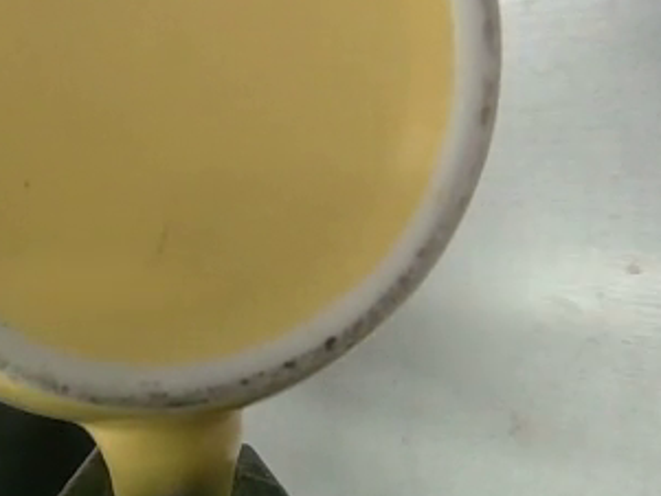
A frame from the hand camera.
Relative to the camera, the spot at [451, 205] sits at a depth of 3.8 inches.
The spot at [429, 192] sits 3.7 inches from the camera.
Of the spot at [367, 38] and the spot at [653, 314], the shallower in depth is the spot at [367, 38].
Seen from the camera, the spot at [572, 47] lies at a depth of 12.0 inches.
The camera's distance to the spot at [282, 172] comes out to 3.5 inches.
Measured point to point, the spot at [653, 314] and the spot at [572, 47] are 3.7 inches apart.
